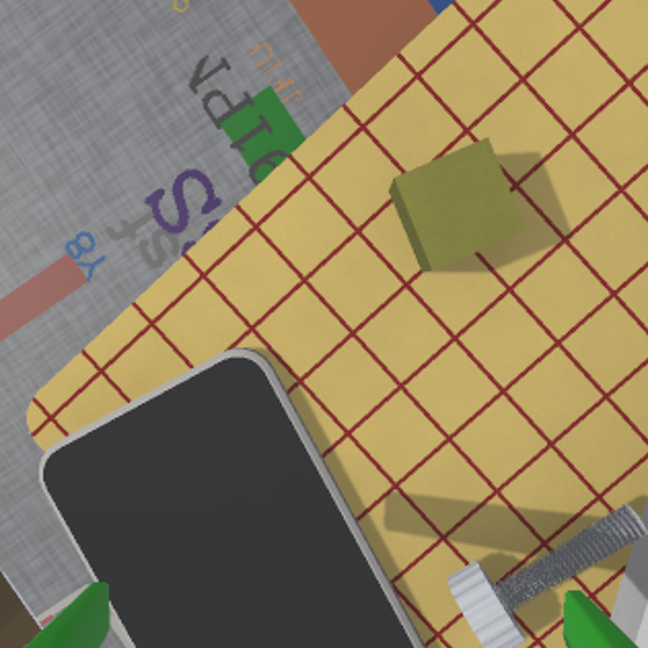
Compute the depth of the bolt in camera coordinates. Answer: 0.189 meters
How far must you still advance to be level with the phone? Answer: 0.071 meters
Give the horizontal offset in the image from the fingertips to the phone. Answer: left by 0.027 meters
Give me the in-plane correction for aiming the gripper at the cube. Answer: right by 0.030 meters / up by 0.078 meters
vertical offset, wrist-cam image, gripper line to the surface at (289, 11) Answer: up by 0.136 meters
Compute the x-y correction (gripper frame, no approach) needed to point the gripper at the surface at (247, 328). Answer: left by 0.026 meters / up by 0.046 meters
How far sideways must you move the gripper to be aligned with the bolt? Answer: right by 0.043 meters
Suppose you drive the end effector forward by 0.04 meters. Would you still come up short of the cube? Answer: yes
